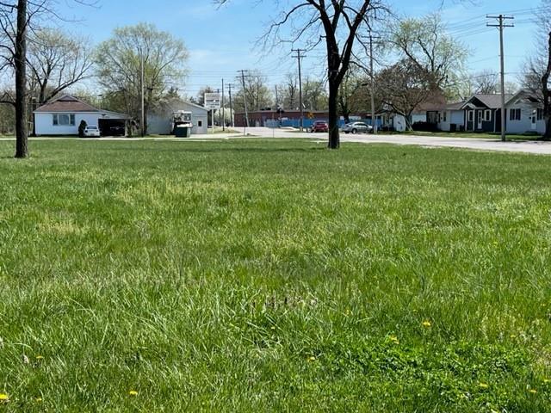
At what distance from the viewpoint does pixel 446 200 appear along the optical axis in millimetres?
9055

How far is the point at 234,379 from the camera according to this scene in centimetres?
284

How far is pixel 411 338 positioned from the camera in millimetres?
3355

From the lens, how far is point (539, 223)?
6855 millimetres

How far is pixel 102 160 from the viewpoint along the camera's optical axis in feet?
67.4

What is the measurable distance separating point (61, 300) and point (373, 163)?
16.0 metres

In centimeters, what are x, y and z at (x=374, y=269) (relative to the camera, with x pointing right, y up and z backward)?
(84, -54, -485)

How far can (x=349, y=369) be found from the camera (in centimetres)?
299

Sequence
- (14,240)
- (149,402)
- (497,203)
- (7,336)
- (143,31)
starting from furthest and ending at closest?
(143,31) > (497,203) > (14,240) > (7,336) > (149,402)

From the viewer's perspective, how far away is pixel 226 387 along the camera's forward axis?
274cm

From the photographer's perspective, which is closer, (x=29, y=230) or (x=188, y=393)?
(x=188, y=393)

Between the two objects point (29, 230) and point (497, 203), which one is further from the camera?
point (497, 203)

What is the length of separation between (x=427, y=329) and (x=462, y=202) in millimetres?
5725

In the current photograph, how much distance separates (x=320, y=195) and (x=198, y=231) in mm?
3505

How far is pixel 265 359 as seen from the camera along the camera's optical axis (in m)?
3.07

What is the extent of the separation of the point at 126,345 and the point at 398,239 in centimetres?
355

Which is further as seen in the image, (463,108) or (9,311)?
(463,108)

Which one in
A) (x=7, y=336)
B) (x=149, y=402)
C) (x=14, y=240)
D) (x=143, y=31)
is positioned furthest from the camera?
(x=143, y=31)

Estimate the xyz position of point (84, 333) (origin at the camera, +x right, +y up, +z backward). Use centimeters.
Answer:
(-112, -74, -333)

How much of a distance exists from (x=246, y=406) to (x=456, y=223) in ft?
16.8

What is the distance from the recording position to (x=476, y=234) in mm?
6254

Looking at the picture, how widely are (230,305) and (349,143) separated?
126 ft

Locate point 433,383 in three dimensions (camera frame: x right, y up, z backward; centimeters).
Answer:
(79, -88, -283)
